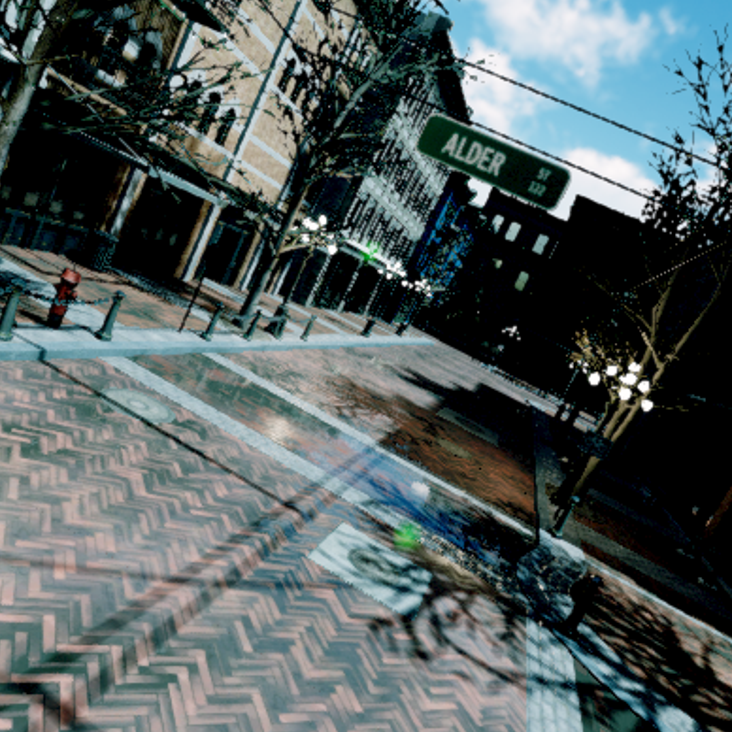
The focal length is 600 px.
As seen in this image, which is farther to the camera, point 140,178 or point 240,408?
point 140,178

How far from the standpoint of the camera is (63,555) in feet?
16.4

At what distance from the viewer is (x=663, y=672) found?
7.98m

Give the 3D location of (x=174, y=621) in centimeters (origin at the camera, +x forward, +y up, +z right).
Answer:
(484, -204, -152)

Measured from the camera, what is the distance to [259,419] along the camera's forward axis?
10419 mm

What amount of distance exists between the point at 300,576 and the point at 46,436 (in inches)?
125

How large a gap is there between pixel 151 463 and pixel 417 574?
3.52m

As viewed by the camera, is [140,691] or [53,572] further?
[53,572]

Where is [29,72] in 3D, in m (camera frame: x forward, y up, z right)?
(8.04, 3.79, -4.35)

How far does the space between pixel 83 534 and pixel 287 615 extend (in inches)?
76.7

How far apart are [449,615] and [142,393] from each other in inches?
214

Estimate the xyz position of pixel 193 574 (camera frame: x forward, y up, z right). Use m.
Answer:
(5.53, -1.90, -1.56)

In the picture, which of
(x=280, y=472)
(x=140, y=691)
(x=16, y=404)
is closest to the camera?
(x=140, y=691)

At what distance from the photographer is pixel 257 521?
23.0 feet

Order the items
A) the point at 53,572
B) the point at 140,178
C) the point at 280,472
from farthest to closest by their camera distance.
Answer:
the point at 140,178
the point at 280,472
the point at 53,572

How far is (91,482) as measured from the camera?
6.24 m

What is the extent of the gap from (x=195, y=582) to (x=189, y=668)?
41.7 inches

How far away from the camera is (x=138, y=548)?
5.55m

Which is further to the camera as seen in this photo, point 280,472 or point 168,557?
point 280,472

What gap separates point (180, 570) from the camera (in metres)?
5.50

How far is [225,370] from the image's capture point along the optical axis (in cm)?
1235

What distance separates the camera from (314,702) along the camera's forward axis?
466 cm

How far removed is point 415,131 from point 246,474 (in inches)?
1037
